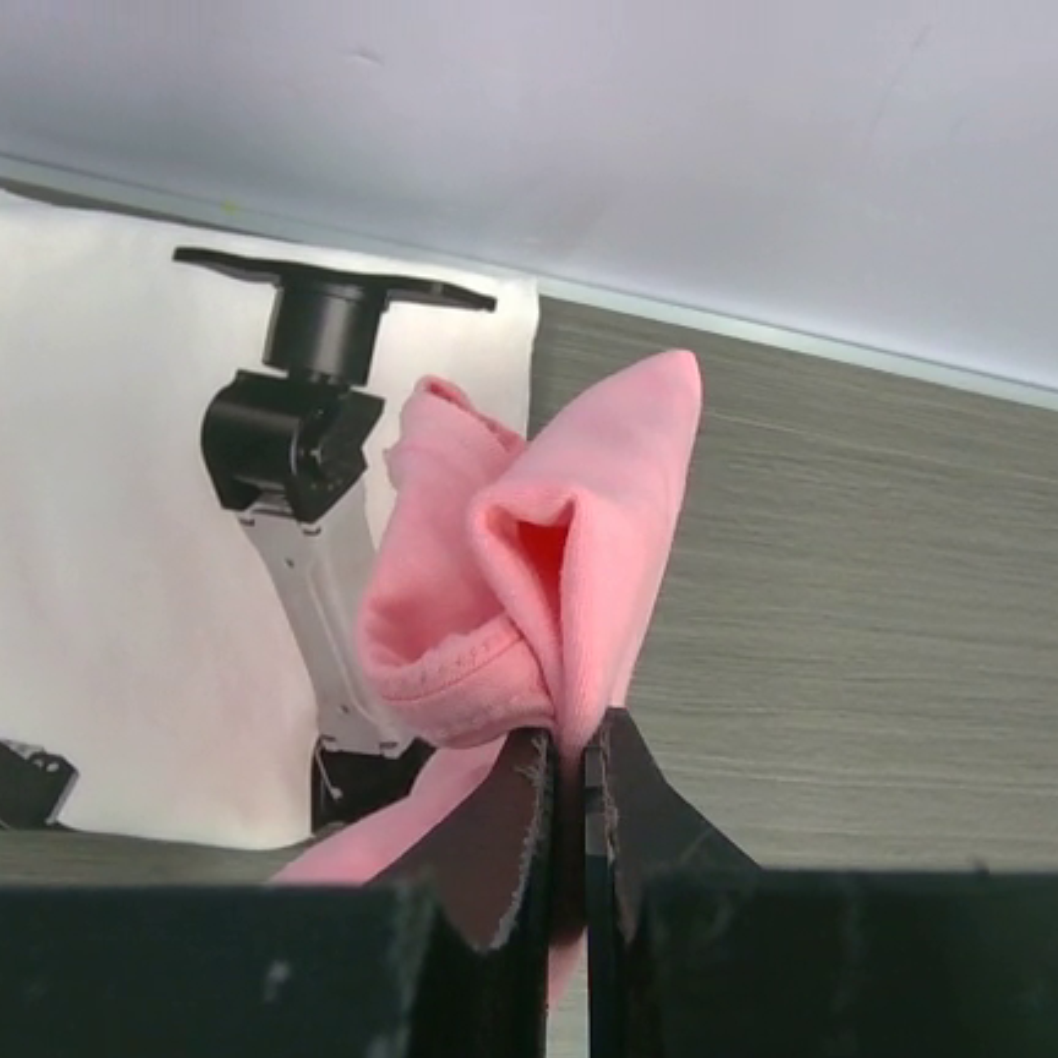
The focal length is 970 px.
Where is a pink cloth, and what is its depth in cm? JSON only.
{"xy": [525, 552], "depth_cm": 13.1}
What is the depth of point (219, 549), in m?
0.337
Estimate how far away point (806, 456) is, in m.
0.479
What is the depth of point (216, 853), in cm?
35.5
